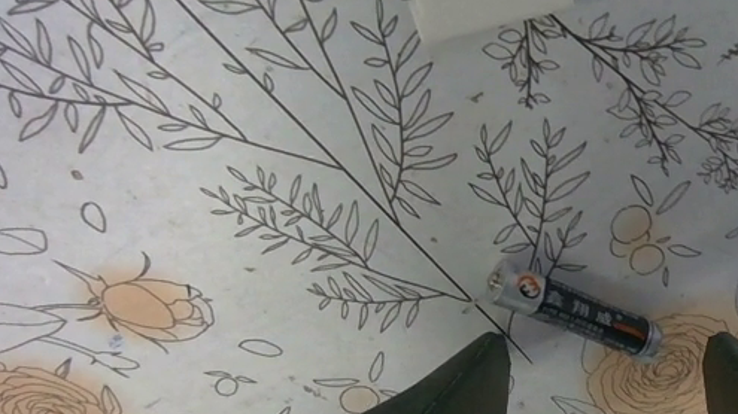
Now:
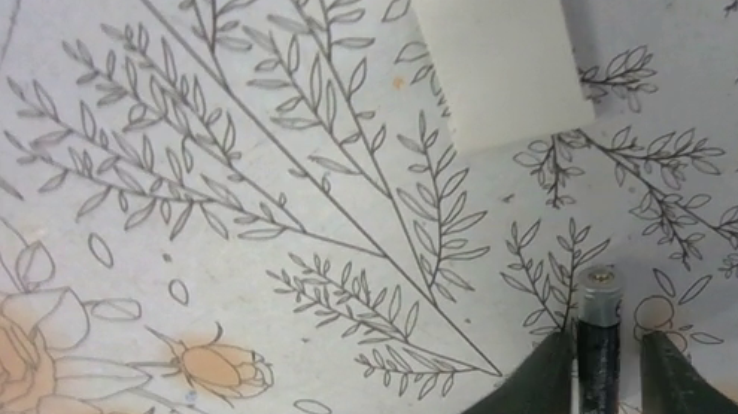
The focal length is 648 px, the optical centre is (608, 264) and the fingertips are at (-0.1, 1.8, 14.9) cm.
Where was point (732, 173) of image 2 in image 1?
[713, 67]
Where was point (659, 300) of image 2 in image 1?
[637, 209]
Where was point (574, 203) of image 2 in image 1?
[549, 102]
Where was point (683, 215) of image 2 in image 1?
[662, 114]
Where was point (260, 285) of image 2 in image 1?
[194, 205]
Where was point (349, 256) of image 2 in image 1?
[298, 169]
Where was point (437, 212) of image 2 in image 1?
[398, 114]
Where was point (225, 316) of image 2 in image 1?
[153, 244]
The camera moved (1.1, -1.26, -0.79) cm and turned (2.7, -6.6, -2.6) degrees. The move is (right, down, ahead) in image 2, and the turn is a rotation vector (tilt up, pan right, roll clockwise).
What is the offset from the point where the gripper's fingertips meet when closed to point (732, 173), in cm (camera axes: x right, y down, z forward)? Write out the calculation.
Same point in image 1: (713, 67)
Lens distortion: small
Corrected for the turn = (713, 67) rotated by (-2.7, 6.6, 2.6) degrees = (798, 102)
Parallax in y = 102 − 173 = -71 px
Pixels from centre = 102 − 264 = -162 px
Depth = (focal length × move down − pixels from centre × move ahead) / parallax = (648 × (-1.26) − (-162) × (-0.79)) / (-71) = (-816.48 − 127.98) / (-71) = -944.46 / (-71) = 13.3 cm
Right of the camera = (x − centre x) × depth / focal length = (732 − 608) × 13.3 / 648 = 2.5 cm
Down from the camera = (y − centre y) × depth / focal length = (173 − 264) × 13.3 / 648 = -1.9 cm
Offset = (right, down, depth) − fingertips = (2.5, -1.9, 13.3) − (-0.1, 1.8, 14.9) = (2.6, -3.7, -1.6) cm
Would closing now pinch that exact spot? no
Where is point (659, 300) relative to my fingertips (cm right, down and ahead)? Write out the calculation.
Same point in image 1: (637, 209)
Lens distortion: small
Corrected for the turn = (637, 209) rotated by (-2.7, 6.6, 2.6) degrees = (714, 242)
Parallax in y = 242 − 300 = -58 px
Pixels from centre = 242 − 264 = -22 px
Depth = (focal length × move down − pixels from centre × move ahead) / parallax = (648 × (-1.26) − (-22) × (-0.79)) / (-58) = (-816.48 − 17.38) / (-58) = -833.86 / (-58) = 14.4 cm
Right of the camera = (x − centre x) × depth / focal length = (659 − 608) × 14.4 / 648 = 1.1 cm
Down from the camera = (y − centre y) × depth / focal length = (300 − 264) × 14.4 / 648 = 0.8 cm
Offset = (right, down, depth) − fingertips = (1.1, 0.8, 14.4) − (-0.1, 1.8, 14.9) = (1.2, -1.0, -0.5) cm
Would closing now pinch that exact spot? maybe
